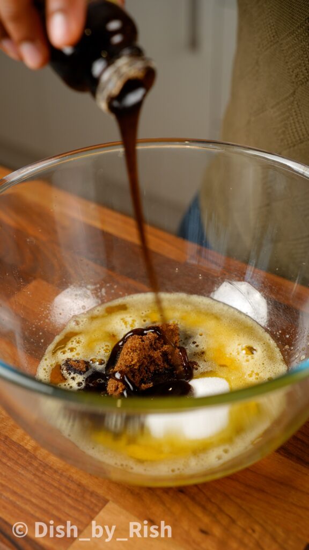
Is distance camera to the dark syrup stream at (129, 136) smaller than 70 centimetres? Return a boolean.
True

How far away from the viewer does the brown sugar mound at (148, 360) sit?
51.7 centimetres.

How far off is the bottle neck at (125, 83) from whoever took this picture?
42.5 centimetres.

Estimate depth: point (169, 277).
61.2 centimetres.

distance camera point (126, 255)
61.4 centimetres.

